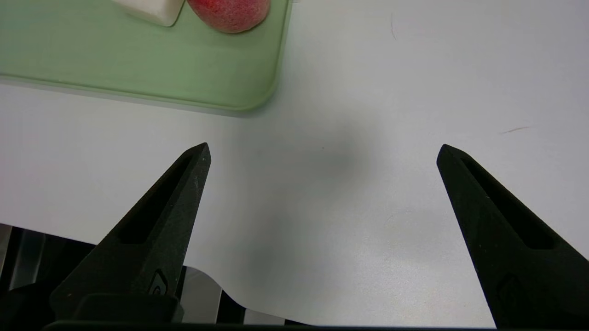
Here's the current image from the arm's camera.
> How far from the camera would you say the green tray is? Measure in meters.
Approx. 0.291 m
